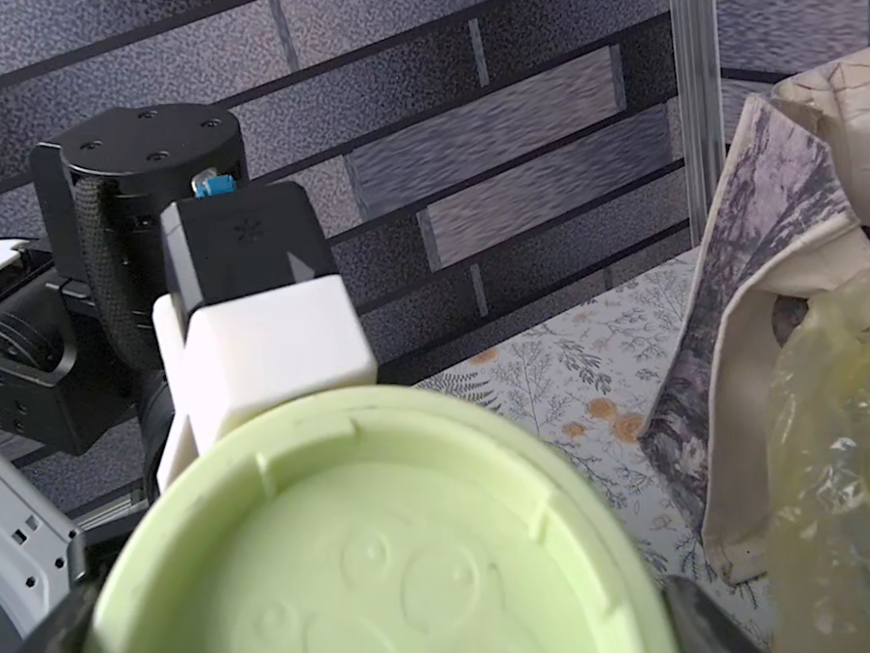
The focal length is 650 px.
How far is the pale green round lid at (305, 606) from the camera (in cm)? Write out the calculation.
True span: about 7.0 cm
Opposite edges: (98, 606), (662, 606)
Span in the image = 662 - 98 = 564 px
Distance from the camera = focal length * true span / span in the image = 650 * 7.0 / 564 = 8.1 cm
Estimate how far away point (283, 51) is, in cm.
67.0
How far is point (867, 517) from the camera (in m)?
0.195
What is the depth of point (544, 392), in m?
0.714
